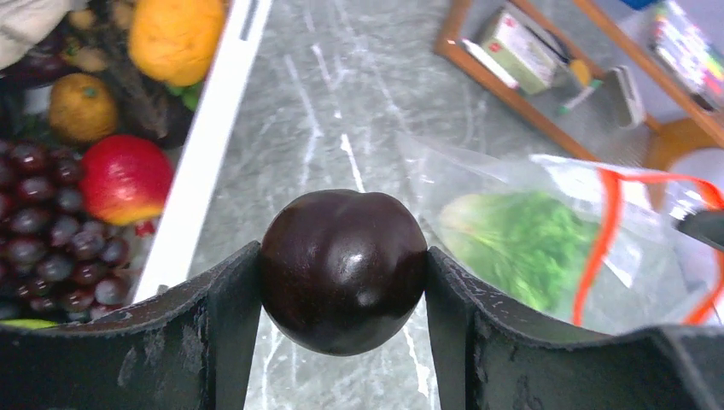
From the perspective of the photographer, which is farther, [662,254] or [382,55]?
[662,254]

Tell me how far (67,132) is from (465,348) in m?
0.33

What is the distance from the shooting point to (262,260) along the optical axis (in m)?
0.13

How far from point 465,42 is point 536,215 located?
289mm

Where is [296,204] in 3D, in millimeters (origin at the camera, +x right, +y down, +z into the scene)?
(-23, -1, 130)

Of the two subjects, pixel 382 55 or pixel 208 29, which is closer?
pixel 208 29

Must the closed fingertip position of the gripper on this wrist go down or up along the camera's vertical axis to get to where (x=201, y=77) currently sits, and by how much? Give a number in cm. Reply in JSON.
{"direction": "up", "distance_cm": 12.0}

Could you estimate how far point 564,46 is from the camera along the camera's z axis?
578 mm

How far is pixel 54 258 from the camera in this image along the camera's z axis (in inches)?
9.74

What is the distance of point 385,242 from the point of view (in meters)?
0.12

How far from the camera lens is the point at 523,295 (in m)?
0.34

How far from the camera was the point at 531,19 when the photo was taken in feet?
1.90

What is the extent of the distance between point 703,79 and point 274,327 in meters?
0.62

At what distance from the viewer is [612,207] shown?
0.21 m

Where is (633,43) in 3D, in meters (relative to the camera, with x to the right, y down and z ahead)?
(0.331, -0.199, 0.442)

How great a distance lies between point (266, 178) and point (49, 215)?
7.40 inches

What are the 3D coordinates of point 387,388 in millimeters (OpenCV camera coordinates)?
(30, 206, 417)

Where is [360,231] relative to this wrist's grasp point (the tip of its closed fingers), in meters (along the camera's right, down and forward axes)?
(0.006, -0.010, -0.031)

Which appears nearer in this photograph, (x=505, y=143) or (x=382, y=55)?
(x=382, y=55)

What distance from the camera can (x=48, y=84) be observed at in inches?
11.20

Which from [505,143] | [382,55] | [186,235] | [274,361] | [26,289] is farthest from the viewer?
[505,143]

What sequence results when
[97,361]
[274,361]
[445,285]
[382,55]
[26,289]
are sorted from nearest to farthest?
[97,361], [445,285], [26,289], [274,361], [382,55]

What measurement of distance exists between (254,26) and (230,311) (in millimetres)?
225

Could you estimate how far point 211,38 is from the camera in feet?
0.91

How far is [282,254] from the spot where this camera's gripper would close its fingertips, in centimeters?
3.6

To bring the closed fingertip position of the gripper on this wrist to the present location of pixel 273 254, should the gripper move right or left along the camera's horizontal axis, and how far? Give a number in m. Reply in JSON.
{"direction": "left", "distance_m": 0.023}

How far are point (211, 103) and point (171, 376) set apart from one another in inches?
8.09
